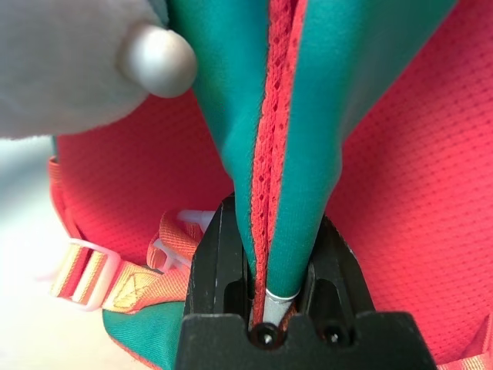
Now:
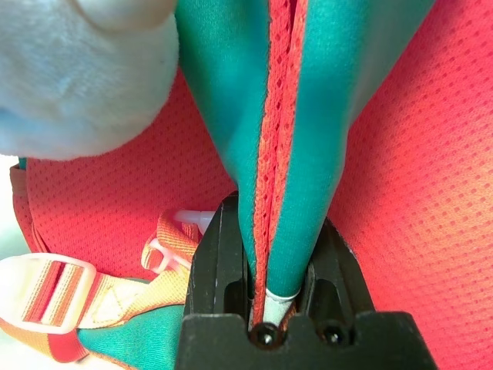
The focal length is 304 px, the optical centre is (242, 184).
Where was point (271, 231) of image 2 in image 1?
moved
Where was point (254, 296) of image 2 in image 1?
moved
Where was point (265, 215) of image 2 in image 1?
moved
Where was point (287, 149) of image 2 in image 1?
moved
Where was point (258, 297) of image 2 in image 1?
moved
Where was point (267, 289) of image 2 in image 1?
moved
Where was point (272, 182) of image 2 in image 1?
moved
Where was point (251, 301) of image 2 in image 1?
moved
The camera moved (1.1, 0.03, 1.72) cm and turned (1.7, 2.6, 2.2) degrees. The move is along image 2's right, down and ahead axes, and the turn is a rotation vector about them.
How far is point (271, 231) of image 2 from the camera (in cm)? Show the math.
Match in image 1: it moved, so can't triangulate
Depth ≈ 8.0 cm
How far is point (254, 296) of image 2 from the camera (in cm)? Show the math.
Match in image 1: it moved, so can't triangulate
Depth ≈ 8.8 cm
